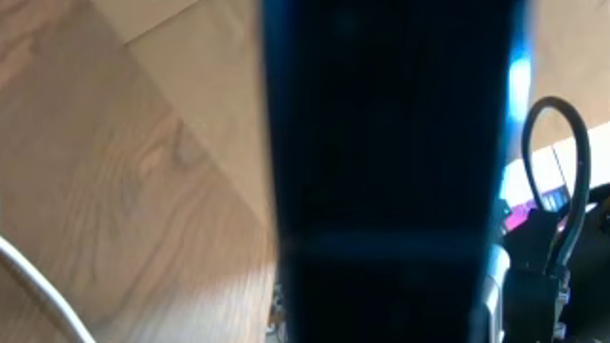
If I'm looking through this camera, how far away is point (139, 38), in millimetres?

870 millimetres

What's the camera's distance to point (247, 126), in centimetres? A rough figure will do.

93 centimetres

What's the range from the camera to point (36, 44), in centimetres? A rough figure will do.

71 centimetres

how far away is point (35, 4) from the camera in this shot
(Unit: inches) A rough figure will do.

29 inches

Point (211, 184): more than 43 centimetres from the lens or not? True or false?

true

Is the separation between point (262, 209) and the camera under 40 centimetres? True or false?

false

